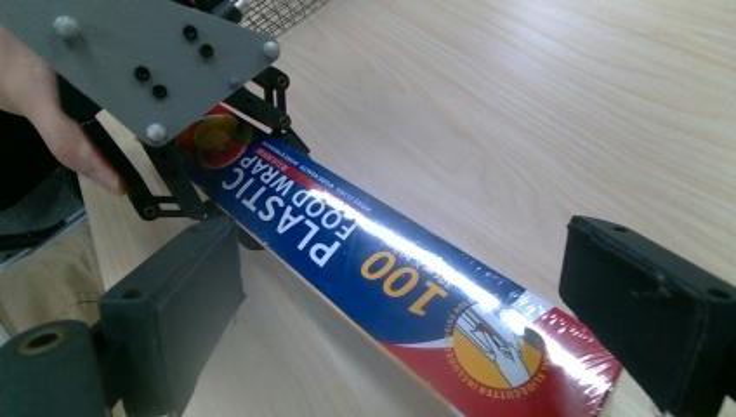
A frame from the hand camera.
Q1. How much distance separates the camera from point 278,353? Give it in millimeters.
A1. 205

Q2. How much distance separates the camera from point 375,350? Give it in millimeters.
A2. 193

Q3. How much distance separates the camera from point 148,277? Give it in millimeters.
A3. 67

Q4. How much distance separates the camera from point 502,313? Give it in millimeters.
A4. 120

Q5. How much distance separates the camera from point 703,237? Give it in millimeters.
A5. 183

